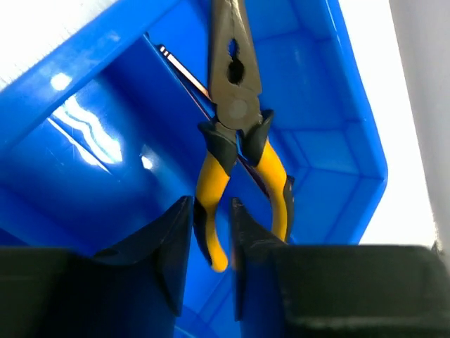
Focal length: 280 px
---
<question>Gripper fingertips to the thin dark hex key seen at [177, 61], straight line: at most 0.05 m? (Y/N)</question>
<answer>N.</answer>
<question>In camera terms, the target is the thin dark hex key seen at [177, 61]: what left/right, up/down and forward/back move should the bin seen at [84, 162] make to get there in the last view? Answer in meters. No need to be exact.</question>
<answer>right: 0.05; up: 0.06; forward: 0.02</answer>
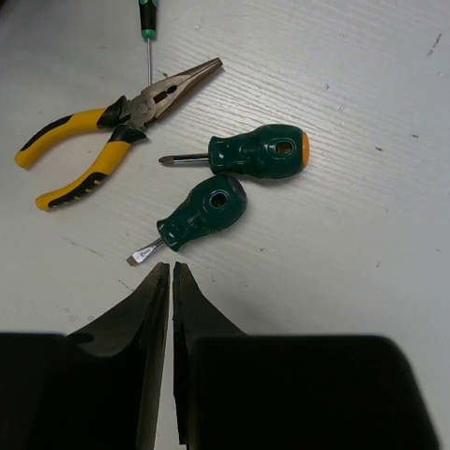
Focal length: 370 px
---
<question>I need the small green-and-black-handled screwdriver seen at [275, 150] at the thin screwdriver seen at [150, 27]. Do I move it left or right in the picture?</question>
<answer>left</answer>
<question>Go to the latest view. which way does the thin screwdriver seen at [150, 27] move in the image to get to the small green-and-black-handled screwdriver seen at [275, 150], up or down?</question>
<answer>down</answer>
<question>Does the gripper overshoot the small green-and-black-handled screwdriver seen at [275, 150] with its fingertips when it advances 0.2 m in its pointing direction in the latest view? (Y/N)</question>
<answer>Y.</answer>
